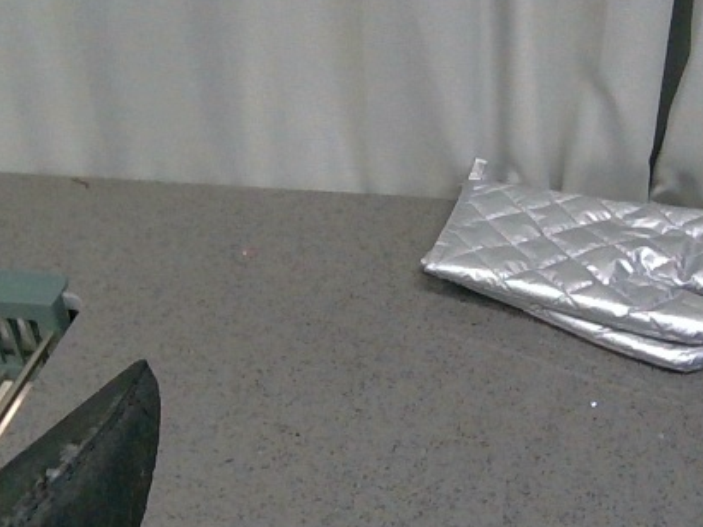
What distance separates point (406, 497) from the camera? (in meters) Roughly 0.382 meters.
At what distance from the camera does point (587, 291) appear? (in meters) Roughly 0.483 meters.
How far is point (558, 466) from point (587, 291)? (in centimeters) Roughly 13.7 centimeters.
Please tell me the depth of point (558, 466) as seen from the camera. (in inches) Roughly 15.8 inches.
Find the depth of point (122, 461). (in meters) Roughly 0.086 meters.
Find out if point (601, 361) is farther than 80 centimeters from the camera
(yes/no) No.
